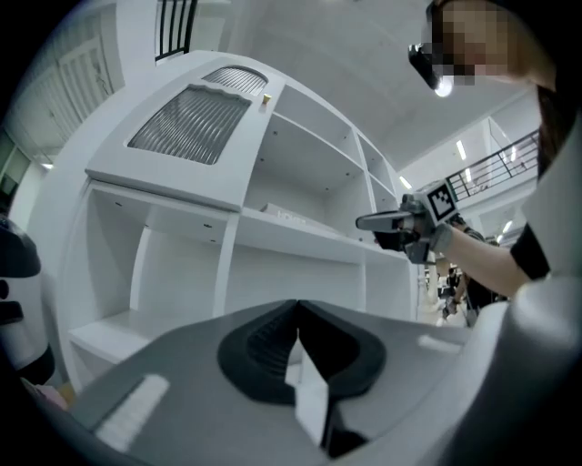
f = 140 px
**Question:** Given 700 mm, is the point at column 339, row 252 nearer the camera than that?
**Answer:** Yes.

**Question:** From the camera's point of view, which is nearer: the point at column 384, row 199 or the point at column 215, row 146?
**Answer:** The point at column 215, row 146.

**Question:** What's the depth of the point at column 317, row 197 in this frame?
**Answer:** 666 mm.

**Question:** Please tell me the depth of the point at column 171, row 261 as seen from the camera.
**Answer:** 342 mm.

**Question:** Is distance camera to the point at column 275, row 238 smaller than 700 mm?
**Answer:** Yes.

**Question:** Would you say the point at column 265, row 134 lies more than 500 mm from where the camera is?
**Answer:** No.

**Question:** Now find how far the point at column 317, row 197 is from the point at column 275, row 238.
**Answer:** 419 mm.

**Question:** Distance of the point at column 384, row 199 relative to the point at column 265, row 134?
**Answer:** 660 mm.

